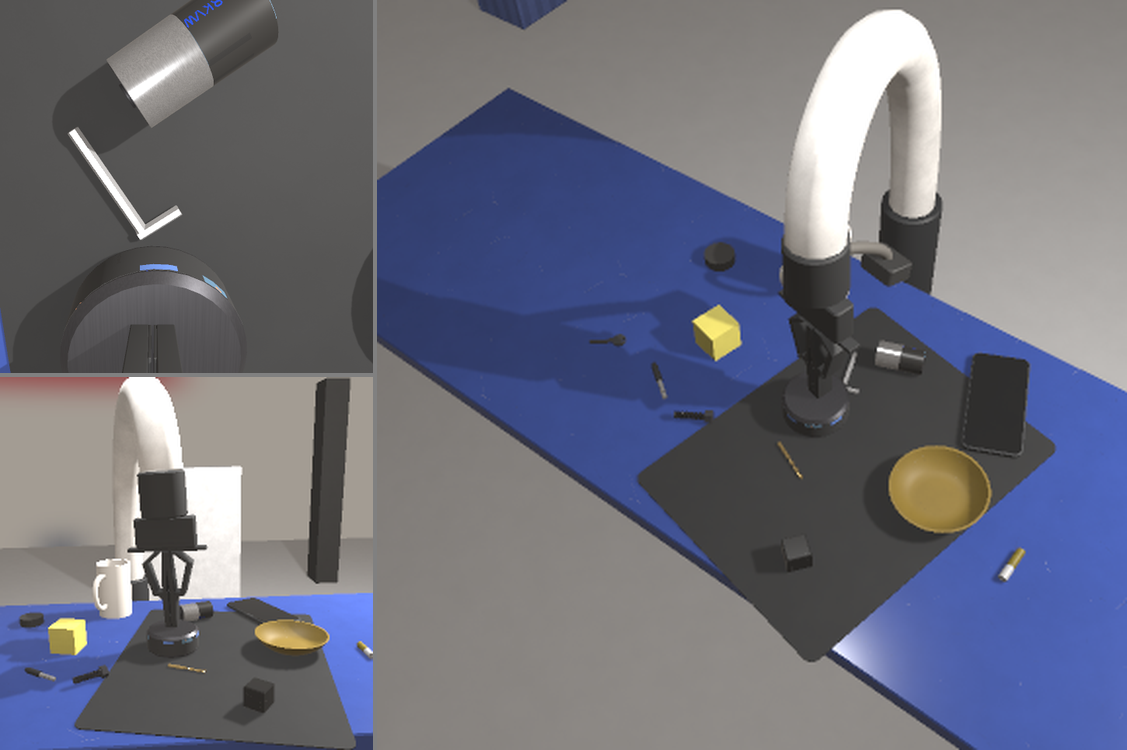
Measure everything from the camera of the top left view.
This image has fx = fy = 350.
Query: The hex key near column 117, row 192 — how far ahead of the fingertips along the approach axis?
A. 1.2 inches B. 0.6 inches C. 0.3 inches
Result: A. 1.2 inches
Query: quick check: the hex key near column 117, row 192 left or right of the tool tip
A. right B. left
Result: B. left
